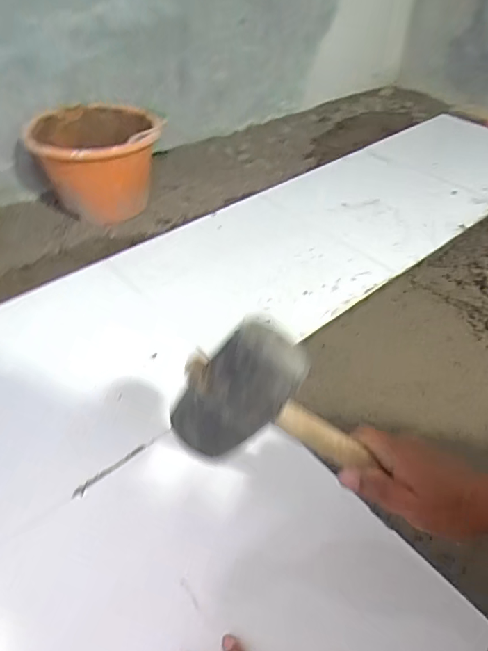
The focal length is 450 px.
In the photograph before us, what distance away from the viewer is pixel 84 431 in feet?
1.995

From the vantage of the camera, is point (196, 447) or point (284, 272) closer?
point (196, 447)

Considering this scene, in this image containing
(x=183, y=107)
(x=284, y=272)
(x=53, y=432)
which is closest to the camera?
(x=53, y=432)

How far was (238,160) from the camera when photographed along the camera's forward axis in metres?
1.399

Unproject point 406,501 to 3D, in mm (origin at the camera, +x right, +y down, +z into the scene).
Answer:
(139, 151, 383)

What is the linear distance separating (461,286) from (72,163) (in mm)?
806

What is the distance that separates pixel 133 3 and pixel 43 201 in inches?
21.18

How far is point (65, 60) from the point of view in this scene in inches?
38.70

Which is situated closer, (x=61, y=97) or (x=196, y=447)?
(x=196, y=447)

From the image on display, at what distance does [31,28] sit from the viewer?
91.2 cm

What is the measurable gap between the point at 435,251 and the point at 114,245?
2.267 ft

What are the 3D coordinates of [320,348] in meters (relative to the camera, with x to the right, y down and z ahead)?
(0.124, 0.038, 0.719)

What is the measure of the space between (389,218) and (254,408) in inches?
33.14

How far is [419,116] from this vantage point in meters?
1.920

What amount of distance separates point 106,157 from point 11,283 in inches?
12.90

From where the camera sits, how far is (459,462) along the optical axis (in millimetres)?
394

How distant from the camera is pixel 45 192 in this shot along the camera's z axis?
110.8 centimetres

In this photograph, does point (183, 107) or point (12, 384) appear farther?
point (183, 107)

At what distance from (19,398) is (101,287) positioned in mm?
257

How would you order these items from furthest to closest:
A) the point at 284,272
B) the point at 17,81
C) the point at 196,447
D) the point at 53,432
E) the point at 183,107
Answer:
the point at 183,107, the point at 17,81, the point at 284,272, the point at 53,432, the point at 196,447

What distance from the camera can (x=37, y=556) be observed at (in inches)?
19.15

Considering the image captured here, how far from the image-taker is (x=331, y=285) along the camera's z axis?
0.833 metres

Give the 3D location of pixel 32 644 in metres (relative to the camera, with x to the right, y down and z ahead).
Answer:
(-0.202, 0.305, 0.426)
